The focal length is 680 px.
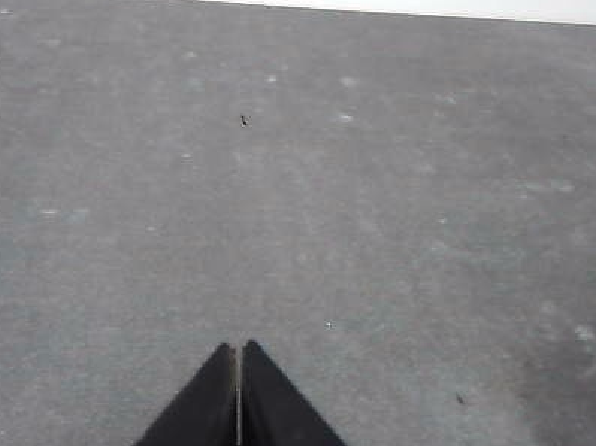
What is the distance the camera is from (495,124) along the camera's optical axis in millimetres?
518

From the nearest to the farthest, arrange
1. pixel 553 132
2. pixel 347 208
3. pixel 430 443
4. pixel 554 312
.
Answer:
pixel 430 443 → pixel 554 312 → pixel 347 208 → pixel 553 132

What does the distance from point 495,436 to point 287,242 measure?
0.138m

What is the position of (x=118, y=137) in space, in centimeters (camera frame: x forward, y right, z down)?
(42.8, -11.6, -5.5)

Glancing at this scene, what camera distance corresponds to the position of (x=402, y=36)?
2.179 feet

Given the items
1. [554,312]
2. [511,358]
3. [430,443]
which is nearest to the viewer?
[430,443]

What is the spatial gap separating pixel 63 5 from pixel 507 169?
432mm

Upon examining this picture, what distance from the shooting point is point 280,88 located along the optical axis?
20.69 inches

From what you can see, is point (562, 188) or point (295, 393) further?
point (562, 188)

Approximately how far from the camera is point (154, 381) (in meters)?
0.269

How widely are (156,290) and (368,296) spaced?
0.102 m

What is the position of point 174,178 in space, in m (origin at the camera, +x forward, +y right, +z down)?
(0.397, -0.074, -0.027)

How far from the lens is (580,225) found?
0.413 m

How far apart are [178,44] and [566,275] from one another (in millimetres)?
369

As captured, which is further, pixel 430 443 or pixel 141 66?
pixel 141 66

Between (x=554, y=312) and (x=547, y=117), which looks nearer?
(x=554, y=312)

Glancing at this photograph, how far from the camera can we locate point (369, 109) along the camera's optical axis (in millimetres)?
514

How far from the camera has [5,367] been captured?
0.263 m

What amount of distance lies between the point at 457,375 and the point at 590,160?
25.8 centimetres

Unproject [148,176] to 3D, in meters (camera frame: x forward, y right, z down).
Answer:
(0.394, -0.088, -0.027)

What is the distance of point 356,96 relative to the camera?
532mm

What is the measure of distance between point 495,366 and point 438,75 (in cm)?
34.4

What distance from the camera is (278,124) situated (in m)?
0.475
